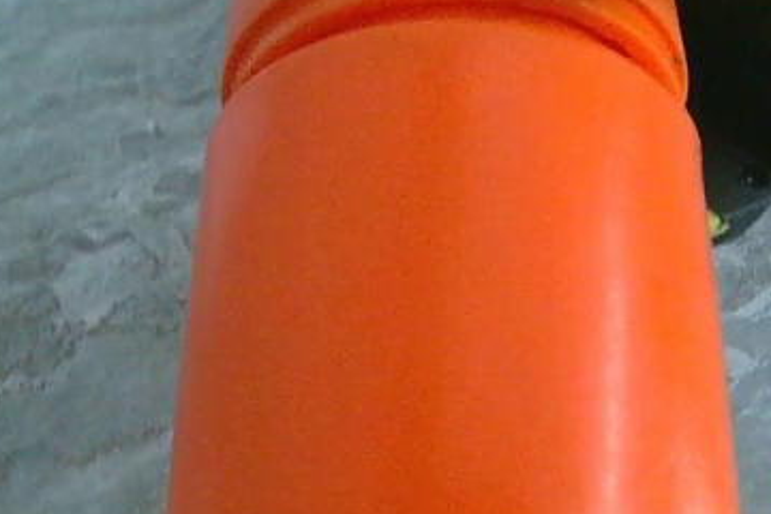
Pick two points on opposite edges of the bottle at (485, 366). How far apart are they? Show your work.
Physical span ≈ 4.5 cm
Edge pixels: (185, 366), (722, 366)
Span in pixels = 722 - 185 = 537 px
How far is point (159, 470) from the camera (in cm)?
28.7
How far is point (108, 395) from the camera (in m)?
0.30
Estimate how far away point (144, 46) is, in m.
0.49
